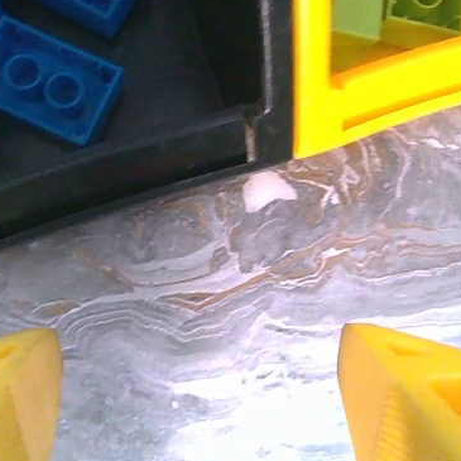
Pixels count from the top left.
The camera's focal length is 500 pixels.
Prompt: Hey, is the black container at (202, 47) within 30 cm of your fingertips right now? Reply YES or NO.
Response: YES

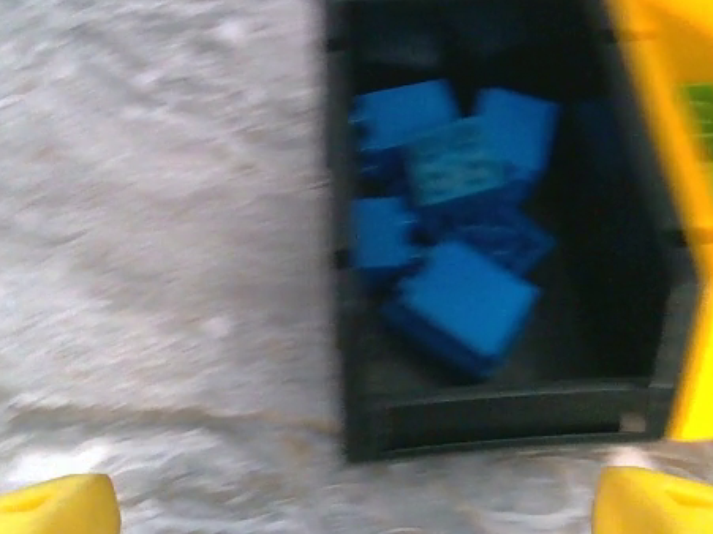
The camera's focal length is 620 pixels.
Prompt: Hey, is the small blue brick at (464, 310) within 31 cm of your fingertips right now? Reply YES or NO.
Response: YES

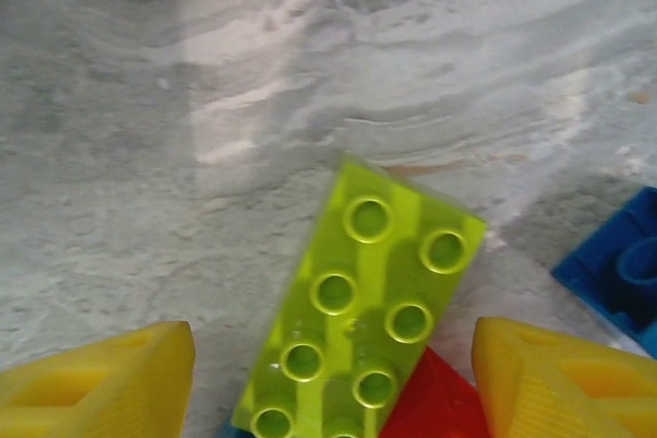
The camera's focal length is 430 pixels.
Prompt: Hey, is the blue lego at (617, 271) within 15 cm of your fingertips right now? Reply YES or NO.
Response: YES

